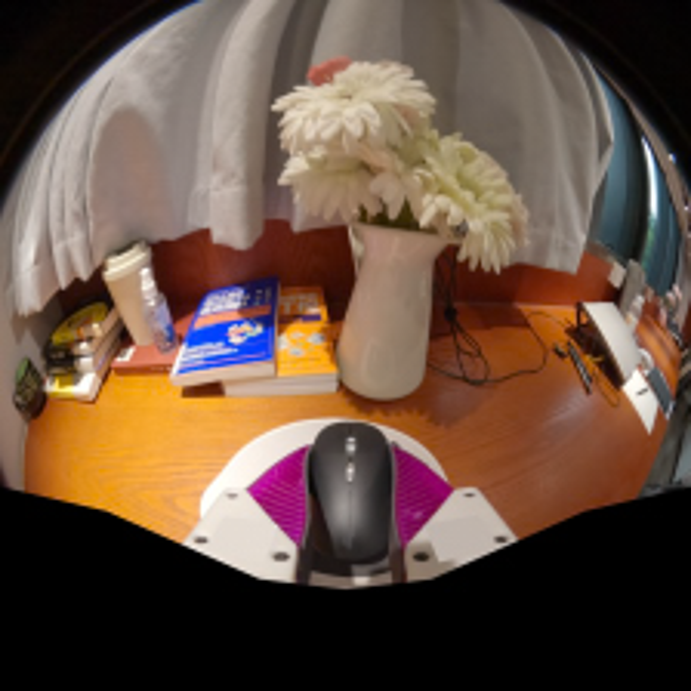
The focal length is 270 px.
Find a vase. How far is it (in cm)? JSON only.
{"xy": [384, 334], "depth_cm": 30.4}
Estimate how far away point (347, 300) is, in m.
0.518
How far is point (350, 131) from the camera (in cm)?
11.9
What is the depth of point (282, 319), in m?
0.404
